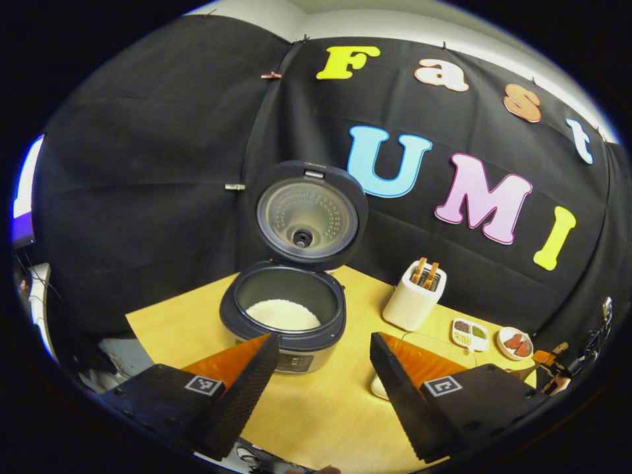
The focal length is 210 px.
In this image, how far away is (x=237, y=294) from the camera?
1.208 ft

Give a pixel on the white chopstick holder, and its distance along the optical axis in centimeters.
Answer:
(413, 303), 48.5 centimeters

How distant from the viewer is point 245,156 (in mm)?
950

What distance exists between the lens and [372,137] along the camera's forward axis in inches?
28.45

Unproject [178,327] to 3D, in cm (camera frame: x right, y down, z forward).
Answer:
(-33.1, 24.0, 37.7)

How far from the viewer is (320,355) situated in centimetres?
28.6

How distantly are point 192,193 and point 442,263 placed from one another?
3.578 ft

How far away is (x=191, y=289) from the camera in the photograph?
95.0cm

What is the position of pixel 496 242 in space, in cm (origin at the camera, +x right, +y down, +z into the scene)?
(66.1, 1.9, 56.5)

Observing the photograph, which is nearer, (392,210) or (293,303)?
(293,303)

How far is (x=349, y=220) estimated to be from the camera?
0.395 meters

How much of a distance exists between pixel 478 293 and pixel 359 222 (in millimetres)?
674

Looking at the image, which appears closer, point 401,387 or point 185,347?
point 401,387

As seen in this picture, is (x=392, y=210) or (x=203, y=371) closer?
(x=203, y=371)

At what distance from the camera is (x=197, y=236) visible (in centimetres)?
90.0

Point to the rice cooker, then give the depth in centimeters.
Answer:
(289,316), 44.1 centimeters

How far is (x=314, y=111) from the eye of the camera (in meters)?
0.817

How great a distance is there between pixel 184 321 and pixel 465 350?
0.788 metres

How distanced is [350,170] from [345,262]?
51.7cm
